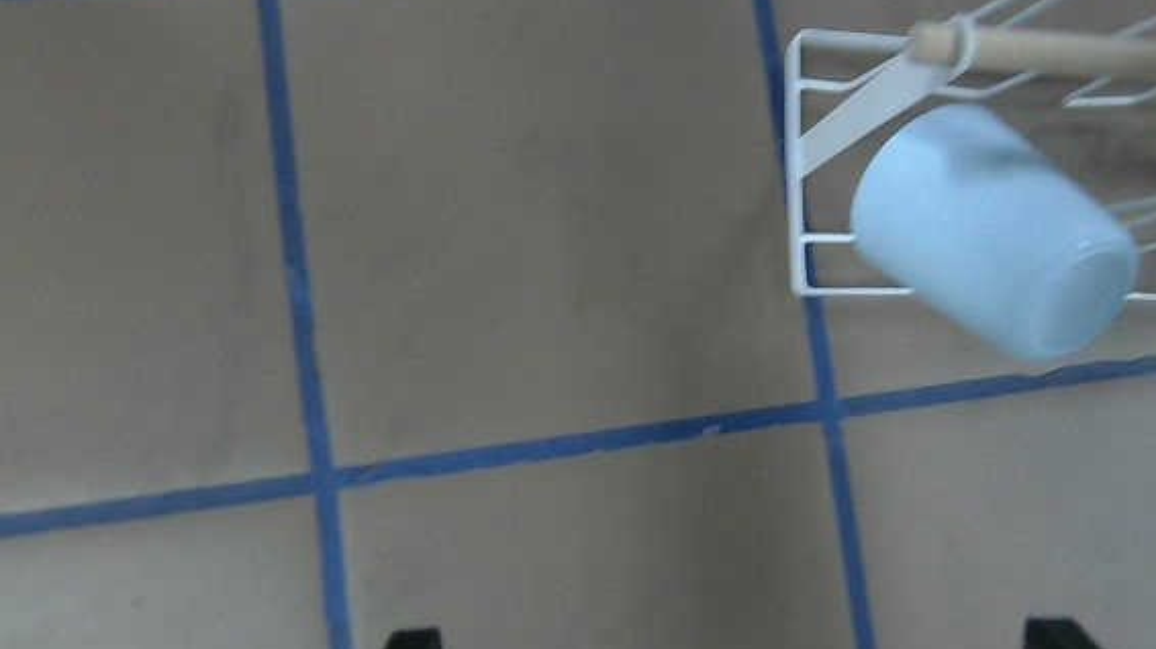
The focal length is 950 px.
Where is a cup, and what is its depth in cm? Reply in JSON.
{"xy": [969, 219], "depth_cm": 33.8}
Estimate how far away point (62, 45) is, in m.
0.42
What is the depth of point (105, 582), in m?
0.41
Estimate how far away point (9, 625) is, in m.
0.40
